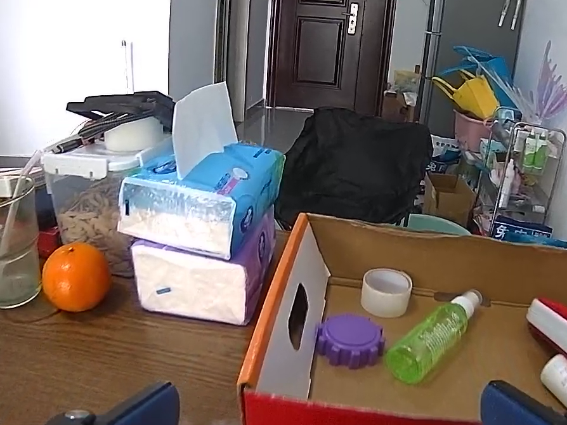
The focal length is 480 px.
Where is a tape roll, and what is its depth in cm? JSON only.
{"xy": [384, 287], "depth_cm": 43.9}
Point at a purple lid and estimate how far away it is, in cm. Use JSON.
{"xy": [349, 342], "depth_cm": 35.7}
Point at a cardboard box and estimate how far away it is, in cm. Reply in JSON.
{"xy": [314, 416], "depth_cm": 23.3}
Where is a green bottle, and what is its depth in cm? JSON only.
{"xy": [423, 347], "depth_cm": 33.8}
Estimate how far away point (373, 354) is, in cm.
35.7
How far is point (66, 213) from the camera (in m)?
0.41
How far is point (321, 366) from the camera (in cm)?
35.5
